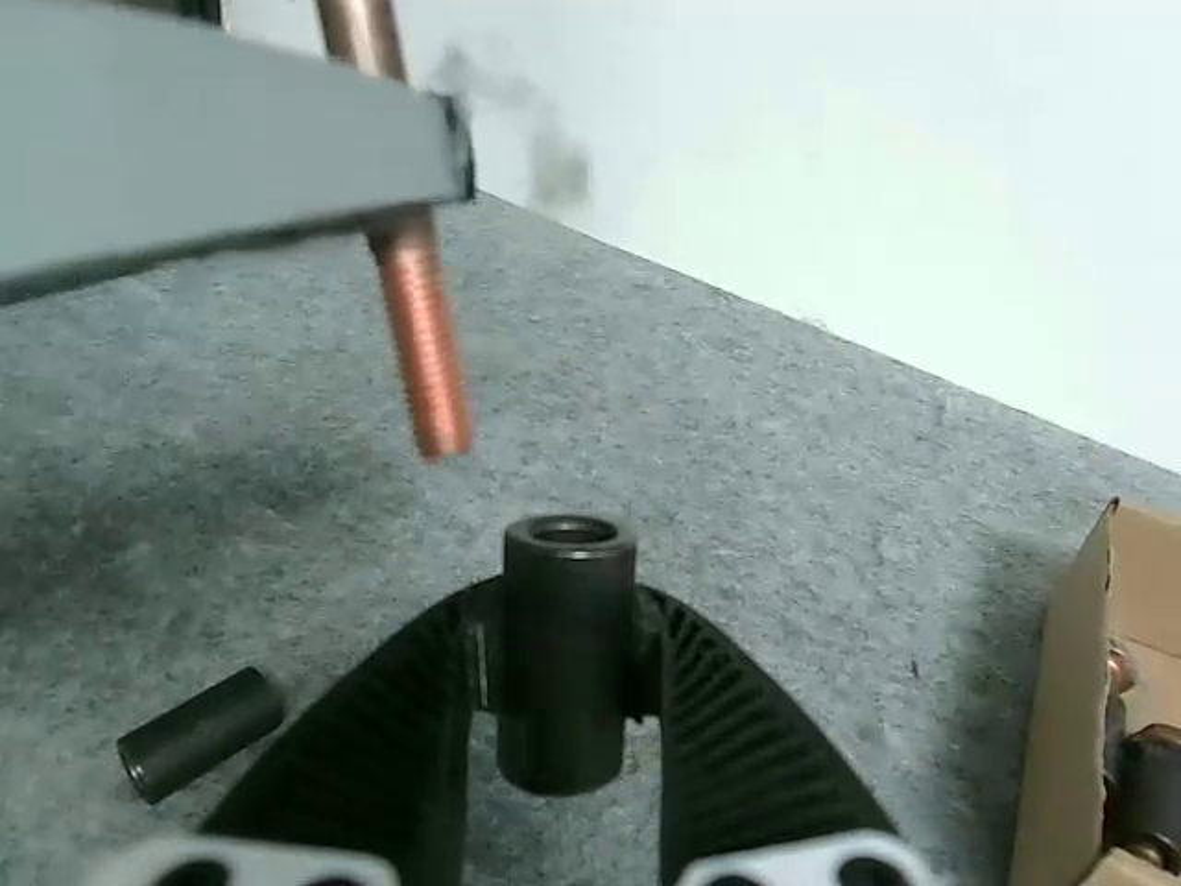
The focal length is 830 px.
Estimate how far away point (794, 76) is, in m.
0.43
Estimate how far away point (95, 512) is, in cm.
27.2
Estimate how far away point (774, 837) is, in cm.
8.0
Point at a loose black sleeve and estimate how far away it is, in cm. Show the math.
Position in the image: (200, 731)
Edge pixels: (186, 701), (221, 762)
Apparent span = sqrt((221 - 186)^2 + (762 - 701)^2) = 70 px
Physical span ≈ 1.7 cm
Depth = focal length * physical span / apparent span = 830 * 1.7 / 70 = 20.2 cm
